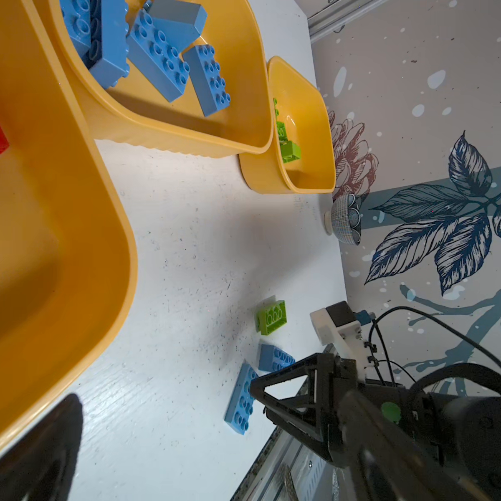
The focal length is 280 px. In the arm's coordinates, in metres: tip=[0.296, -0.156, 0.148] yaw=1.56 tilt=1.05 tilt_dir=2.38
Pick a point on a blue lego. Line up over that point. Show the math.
Blue lego: pixel (239, 409)
Where the gripper would land: (42, 363)
Offset right in the image ≈ 0.211 m
Offset up in the image ≈ -0.071 m
Image right, in the arm's axes = (cos(yaw), sin(yaw)) = (cos(1.56), sin(1.56)) = (0.011, 1.000)
Image up, in the arm's axes = (-sin(yaw), cos(yaw)) = (-1.000, 0.011)
Move = offset right · image right + offset up · image up = 0.211 · (0.011, 1.000) + (-0.071) · (-1.000, 0.011) = (0.073, 0.210) m
New position = tip + move = (0.296, -0.156) + (0.073, 0.210) = (0.369, 0.054) m
Distance to move = √(0.073² + 0.210²) = 0.222 m
Lined up already (within 0.02 m)? 0.222 ≥ 0.02, so no
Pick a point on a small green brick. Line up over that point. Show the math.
Small green brick: pixel (272, 319)
Where the gripper would land: (42, 363)
Offset right in the image ≈ 0.290 m
Offset up in the image ≈ 0.020 m
Image right, in the arm's axes = (cos(yaw), sin(yaw)) = (cos(1.56), sin(1.56)) = (0.011, 1.000)
Image up, in the arm's axes = (-sin(yaw), cos(yaw)) = (-1.000, 0.011)
Move = offset right · image right + offset up · image up = 0.290 · (0.011, 1.000) + 0.020 · (-1.000, 0.011) = (-0.017, 0.290) m
New position = tip + move = (0.296, -0.156) + (-0.017, 0.290) = (0.279, 0.134) m
Distance to move = √((-0.017)² + 0.290²) = 0.290 m
Lined up already (within 0.02 m)? 0.290 ≥ 0.02, so no
